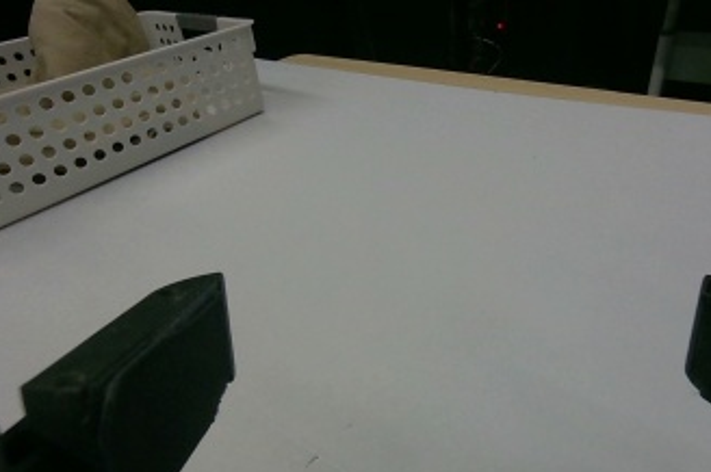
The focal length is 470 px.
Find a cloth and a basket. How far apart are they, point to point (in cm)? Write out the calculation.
Cloth: pixel (81, 27), depth ~ 39.3 cm
Basket: pixel (87, 120), depth ~ 35.0 cm
Difference in the image plane ~ 9.8 cm
Depth difference = 39.3 - 35.0 = 4.3 cm
Total distance = sqrt(difference in the image plane**2 + depth difference**2) = sqrt(9.8**2 + 4.3**2) = 10.7 cm
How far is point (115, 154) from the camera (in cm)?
37.3
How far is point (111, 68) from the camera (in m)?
0.352
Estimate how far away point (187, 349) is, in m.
0.072
